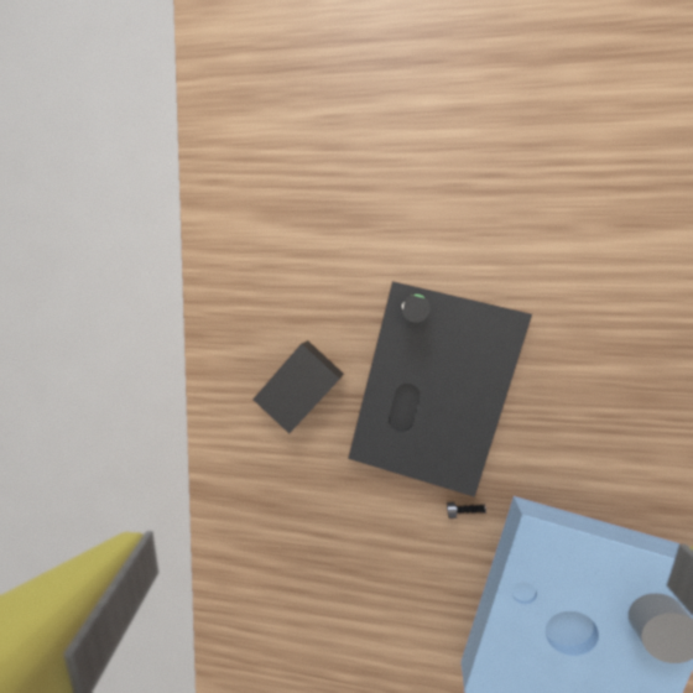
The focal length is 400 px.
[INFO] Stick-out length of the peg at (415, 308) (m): 0.028
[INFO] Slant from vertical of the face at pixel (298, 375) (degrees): 90
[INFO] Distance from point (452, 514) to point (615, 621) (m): 0.128
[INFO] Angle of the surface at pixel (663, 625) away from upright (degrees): 90
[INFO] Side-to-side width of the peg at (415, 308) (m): 0.018
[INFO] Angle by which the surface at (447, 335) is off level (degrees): 0
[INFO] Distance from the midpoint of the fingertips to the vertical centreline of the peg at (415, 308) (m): 0.042
